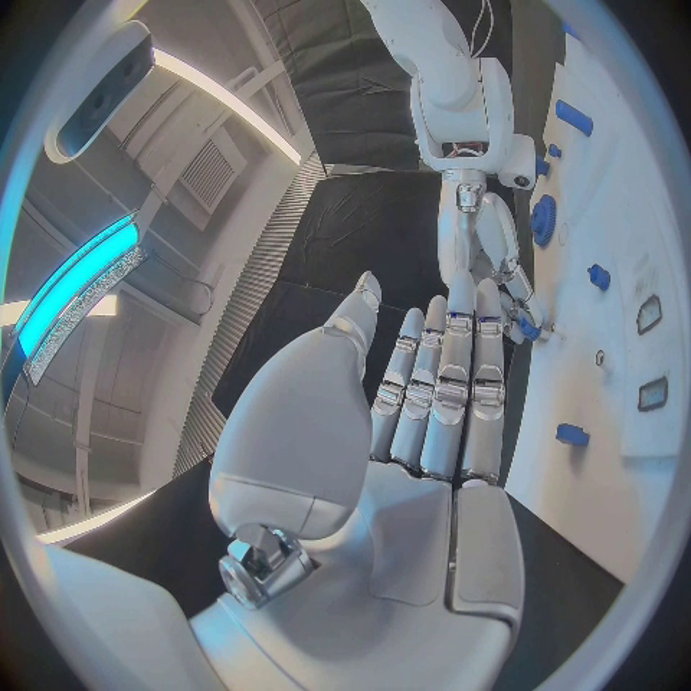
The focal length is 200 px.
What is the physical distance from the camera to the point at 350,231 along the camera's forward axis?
1.058 m

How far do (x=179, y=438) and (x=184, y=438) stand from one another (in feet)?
0.567

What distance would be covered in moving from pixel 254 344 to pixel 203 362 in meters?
0.856

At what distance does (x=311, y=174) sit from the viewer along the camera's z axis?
5.100 feet

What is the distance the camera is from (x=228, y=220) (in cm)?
171.5

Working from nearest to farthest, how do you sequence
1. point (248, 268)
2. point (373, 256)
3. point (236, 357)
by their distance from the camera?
point (373, 256) → point (236, 357) → point (248, 268)

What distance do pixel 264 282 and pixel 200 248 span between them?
3.601 feet

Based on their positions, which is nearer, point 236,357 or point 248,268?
point 236,357

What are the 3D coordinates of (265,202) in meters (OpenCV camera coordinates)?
(-0.889, -1.225, 1.742)

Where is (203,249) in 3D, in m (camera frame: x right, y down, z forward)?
(-1.589, -0.849, 1.681)

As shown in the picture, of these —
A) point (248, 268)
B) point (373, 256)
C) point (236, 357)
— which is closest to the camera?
point (373, 256)

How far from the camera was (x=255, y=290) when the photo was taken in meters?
1.441

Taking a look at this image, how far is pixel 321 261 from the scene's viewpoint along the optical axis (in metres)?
1.089

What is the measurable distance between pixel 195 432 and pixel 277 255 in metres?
1.457

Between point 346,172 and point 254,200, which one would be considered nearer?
point 346,172

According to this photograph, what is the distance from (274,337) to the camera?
1092mm

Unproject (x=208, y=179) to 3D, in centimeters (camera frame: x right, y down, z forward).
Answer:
(-150.5, -142.7, 146.3)

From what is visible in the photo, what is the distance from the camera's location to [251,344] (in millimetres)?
1159

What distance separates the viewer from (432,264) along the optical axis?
2.698 feet

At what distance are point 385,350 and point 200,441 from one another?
1640 mm

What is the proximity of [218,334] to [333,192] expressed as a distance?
4.494 ft

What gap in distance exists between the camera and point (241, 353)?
46.34 inches

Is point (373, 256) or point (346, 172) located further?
point (346, 172)
